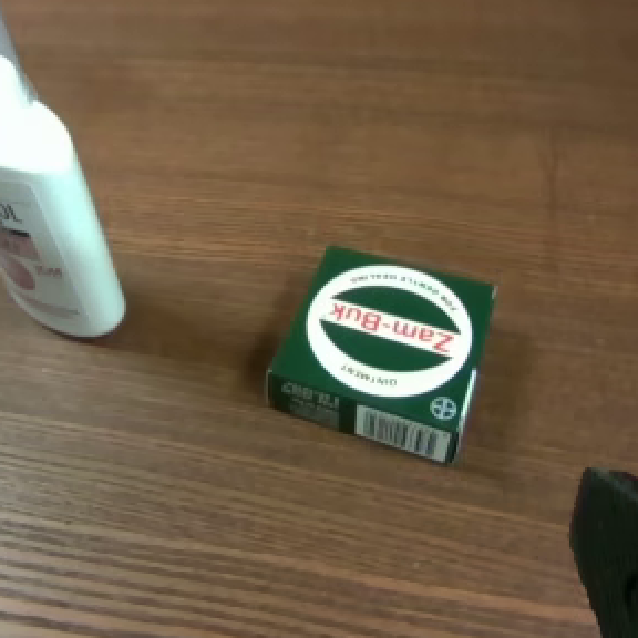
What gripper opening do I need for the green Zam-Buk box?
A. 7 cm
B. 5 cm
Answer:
A
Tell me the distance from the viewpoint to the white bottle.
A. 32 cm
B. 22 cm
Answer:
B
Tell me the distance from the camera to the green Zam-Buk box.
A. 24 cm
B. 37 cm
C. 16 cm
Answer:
A
